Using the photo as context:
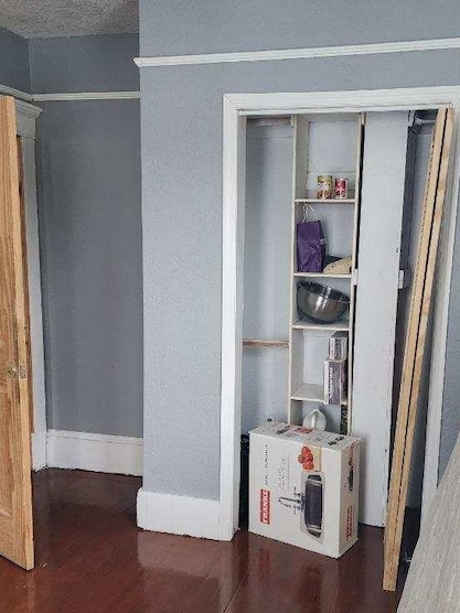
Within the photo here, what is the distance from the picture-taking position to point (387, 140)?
2.97 meters

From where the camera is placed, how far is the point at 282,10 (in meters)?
2.70

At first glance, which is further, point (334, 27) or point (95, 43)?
point (95, 43)

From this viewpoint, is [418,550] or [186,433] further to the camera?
[186,433]

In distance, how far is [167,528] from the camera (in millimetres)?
3166

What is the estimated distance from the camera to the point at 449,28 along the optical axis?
8.19 feet

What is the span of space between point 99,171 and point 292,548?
248 centimetres

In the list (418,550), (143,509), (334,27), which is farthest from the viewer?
(143,509)

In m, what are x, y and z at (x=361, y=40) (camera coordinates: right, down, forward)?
(0.57, -1.16, 2.61)

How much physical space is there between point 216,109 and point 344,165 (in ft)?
2.85

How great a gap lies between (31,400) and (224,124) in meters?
2.20

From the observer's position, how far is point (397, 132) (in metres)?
2.97

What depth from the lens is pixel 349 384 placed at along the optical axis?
10.4 feet

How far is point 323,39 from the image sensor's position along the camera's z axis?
2.67m

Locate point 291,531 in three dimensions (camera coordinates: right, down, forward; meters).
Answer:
(0.32, 1.15, 3.00)

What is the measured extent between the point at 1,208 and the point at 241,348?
1290 mm

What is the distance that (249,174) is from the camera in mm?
3546

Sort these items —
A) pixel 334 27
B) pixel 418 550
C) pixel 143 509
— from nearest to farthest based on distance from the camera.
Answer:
pixel 418 550 → pixel 334 27 → pixel 143 509

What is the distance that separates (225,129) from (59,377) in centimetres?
207

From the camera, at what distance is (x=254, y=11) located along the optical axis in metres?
2.74

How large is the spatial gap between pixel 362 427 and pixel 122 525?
55.4 inches

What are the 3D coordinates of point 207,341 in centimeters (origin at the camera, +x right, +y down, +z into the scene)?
(-11, 17, 300)
